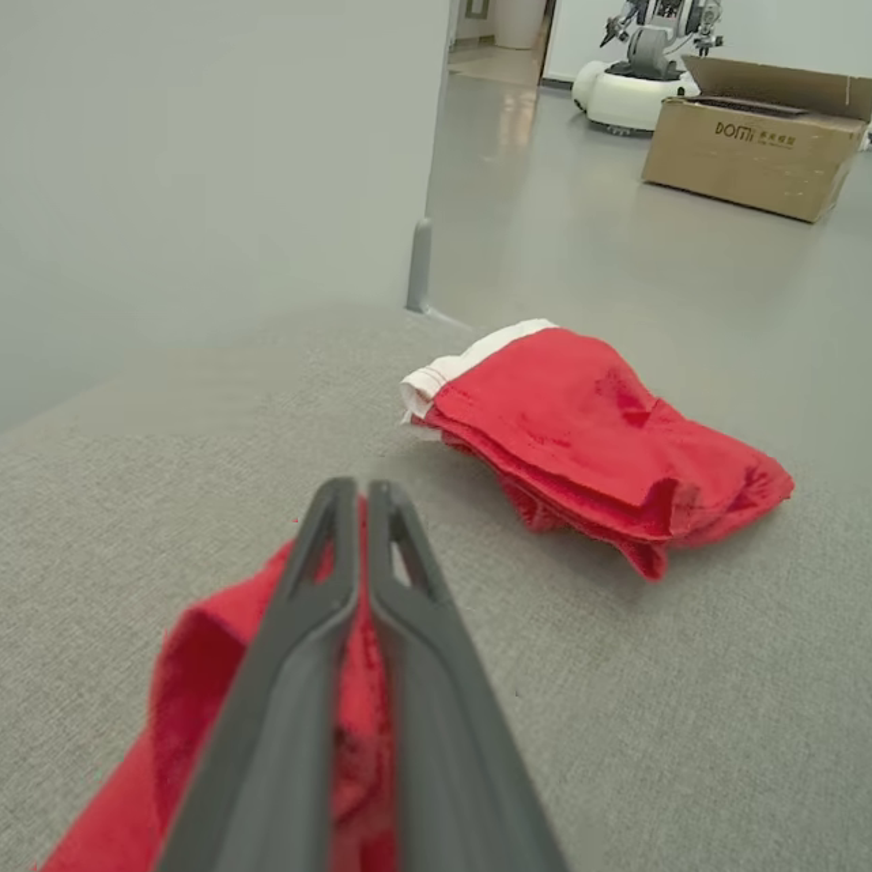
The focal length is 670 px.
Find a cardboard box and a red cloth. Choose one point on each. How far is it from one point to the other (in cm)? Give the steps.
Cardboard box: pixel (755, 144), depth ≈ 216.8 cm
Red cloth: pixel (616, 471), depth ≈ 29.0 cm
Difference in the image plane ≈ 166.0 cm
Depth difference = 216.8 - 29.0 = 187.8 cm
Straight-line distance = √(difference in the image plane² + depth difference²) = √(166.0² + 187.8²) = 250.6 cm
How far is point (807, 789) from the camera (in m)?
0.236
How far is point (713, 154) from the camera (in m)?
2.284
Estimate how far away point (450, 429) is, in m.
0.317
